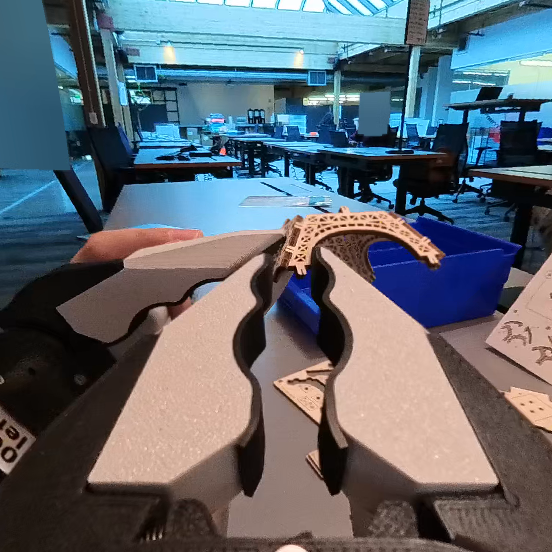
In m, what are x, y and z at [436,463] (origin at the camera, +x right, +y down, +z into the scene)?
(0.027, 0.031, 0.064)

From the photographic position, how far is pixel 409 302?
489mm

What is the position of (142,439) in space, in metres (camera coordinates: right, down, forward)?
(-0.023, 0.029, 0.070)

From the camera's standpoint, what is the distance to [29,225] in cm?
431.6

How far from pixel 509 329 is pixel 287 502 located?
330mm

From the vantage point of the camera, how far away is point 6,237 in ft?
12.595

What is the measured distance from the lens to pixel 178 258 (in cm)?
15.9

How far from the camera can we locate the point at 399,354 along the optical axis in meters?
0.086

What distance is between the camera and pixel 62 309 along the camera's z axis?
0.174m

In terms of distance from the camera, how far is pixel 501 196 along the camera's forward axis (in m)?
2.153

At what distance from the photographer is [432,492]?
60 mm

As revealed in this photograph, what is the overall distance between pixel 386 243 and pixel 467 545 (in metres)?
0.660

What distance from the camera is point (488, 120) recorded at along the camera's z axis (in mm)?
4968

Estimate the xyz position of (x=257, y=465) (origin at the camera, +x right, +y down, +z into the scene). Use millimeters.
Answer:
(-3, 37, 77)
